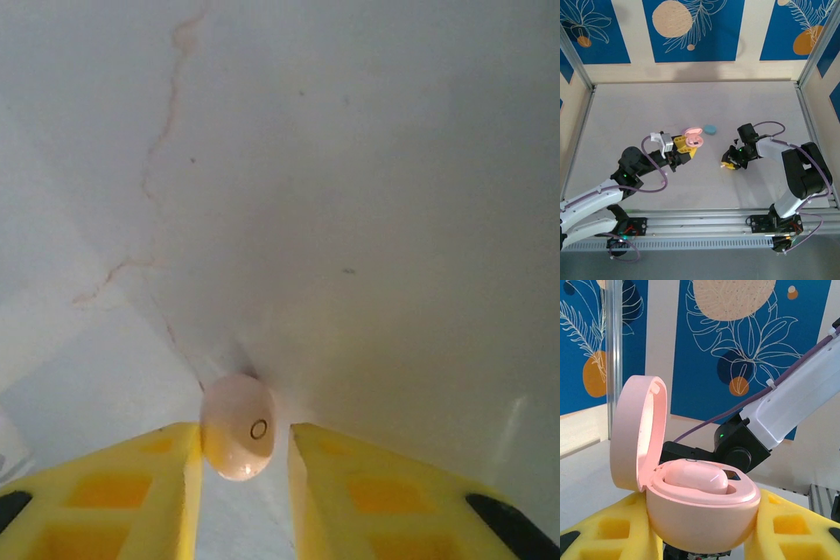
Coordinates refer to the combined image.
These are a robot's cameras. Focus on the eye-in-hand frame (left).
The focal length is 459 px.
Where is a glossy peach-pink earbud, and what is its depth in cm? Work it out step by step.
Position in the image: (240, 426)
Edges: (238, 372), (238, 481)
Apparent span = 481 − 372 = 109 px
Actual span ≈ 2.2 cm
Distance = focal length × actual span / apparent span = 459 × 2.2 / 109 = 9.3 cm
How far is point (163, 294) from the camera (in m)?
0.10
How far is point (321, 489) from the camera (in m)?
0.07
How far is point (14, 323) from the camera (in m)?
0.16
